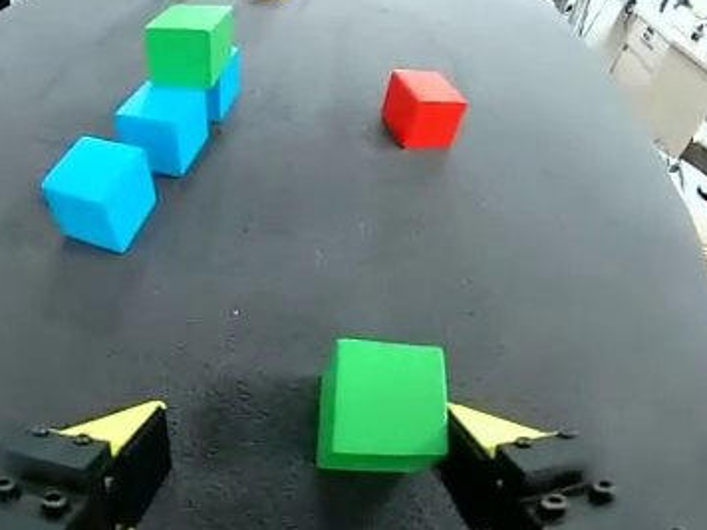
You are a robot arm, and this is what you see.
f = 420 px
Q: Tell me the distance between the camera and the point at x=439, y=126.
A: Approx. 20.2 centimetres.
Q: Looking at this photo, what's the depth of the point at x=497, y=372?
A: Approx. 14.4 centimetres.
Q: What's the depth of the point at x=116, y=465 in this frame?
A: Approx. 7.1 centimetres.
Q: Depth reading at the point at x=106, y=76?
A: Approx. 20.9 centimetres.
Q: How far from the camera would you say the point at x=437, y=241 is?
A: Approx. 17.6 centimetres.
